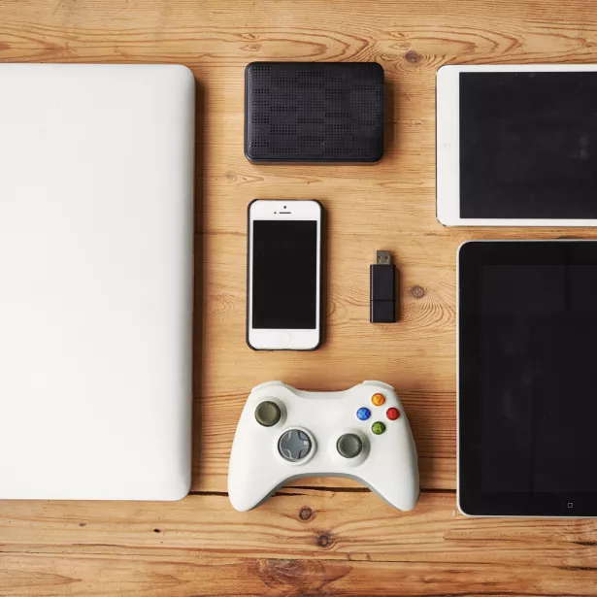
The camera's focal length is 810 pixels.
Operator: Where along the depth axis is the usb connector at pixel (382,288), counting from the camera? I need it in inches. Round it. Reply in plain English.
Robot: The usb connector at pixel (382,288) lies at roughly 27 in from the camera.
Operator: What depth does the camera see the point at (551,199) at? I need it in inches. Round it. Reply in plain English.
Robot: Measured from the camera, the point at (551,199) is 27 in away.
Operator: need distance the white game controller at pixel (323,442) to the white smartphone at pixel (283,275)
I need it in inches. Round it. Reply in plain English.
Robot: Measured point to point, the white game controller at pixel (323,442) and the white smartphone at pixel (283,275) are 6 in apart.
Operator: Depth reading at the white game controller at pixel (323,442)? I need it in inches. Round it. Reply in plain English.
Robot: The scene depth at the white game controller at pixel (323,442) is 26 in.
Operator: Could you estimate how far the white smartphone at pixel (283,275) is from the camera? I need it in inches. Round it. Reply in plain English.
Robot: The distance between the lens and the white smartphone at pixel (283,275) is 27 in.
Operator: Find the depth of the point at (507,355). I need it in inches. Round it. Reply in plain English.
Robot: The point at (507,355) lies at roughly 26 in from the camera.
